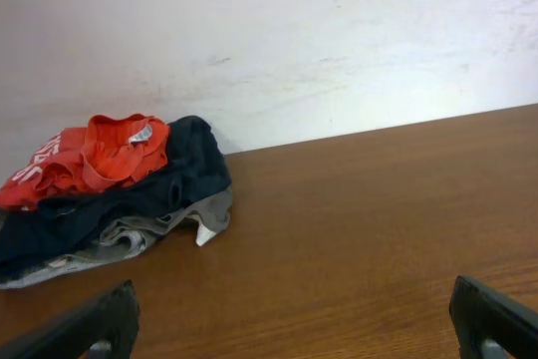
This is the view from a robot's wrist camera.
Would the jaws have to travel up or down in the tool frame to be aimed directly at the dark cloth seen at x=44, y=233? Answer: down
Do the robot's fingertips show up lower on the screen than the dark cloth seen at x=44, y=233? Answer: yes
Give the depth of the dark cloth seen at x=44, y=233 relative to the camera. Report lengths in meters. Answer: 0.367 meters
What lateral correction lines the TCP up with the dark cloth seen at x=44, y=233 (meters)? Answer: left by 0.289 meters
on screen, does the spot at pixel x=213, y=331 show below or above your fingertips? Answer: below
